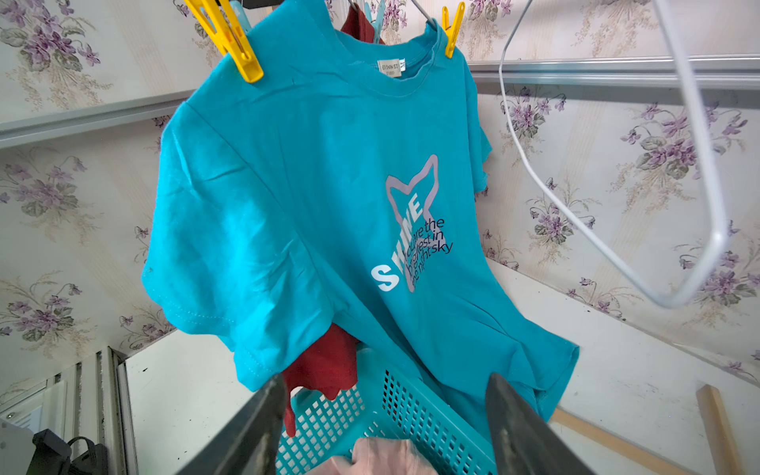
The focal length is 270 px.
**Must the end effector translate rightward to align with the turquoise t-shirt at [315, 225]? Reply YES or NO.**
NO

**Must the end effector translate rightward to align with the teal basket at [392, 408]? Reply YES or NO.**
YES

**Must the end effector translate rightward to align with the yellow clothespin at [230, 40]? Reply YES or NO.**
NO

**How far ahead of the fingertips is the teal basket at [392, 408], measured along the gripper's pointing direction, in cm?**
17.2 centimeters

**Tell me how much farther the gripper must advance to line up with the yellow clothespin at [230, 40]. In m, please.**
0.123 meters

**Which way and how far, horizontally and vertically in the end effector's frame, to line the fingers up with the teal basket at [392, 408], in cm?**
1.1 centimeters right, 28.3 centimeters down

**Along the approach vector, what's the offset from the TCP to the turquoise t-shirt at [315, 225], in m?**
0.148 meters

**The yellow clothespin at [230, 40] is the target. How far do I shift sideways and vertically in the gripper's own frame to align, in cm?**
9.0 centimeters left, 11.4 centimeters up

